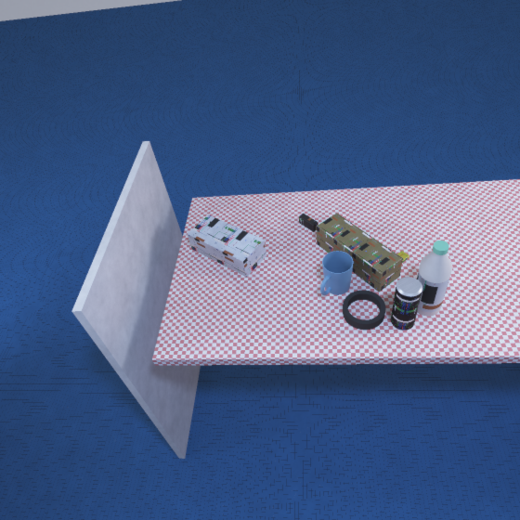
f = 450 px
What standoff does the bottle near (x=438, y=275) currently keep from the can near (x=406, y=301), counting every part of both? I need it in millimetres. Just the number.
18
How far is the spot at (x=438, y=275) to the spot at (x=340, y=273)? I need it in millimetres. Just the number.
215
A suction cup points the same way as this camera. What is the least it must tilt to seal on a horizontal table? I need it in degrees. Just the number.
43
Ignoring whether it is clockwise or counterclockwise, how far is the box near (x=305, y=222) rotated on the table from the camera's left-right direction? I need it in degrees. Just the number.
49
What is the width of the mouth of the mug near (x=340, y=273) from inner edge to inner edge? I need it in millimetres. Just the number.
70
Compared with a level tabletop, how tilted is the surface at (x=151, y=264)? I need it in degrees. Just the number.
90
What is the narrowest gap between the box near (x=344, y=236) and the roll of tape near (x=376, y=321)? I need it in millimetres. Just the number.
24
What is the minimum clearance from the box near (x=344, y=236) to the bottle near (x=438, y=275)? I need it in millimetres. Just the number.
66
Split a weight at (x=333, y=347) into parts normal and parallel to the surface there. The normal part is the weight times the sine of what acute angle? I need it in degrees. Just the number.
90
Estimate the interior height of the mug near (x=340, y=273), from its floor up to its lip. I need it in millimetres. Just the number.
86
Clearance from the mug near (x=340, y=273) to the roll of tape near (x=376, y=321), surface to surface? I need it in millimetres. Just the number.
21
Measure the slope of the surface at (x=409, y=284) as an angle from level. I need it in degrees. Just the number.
0
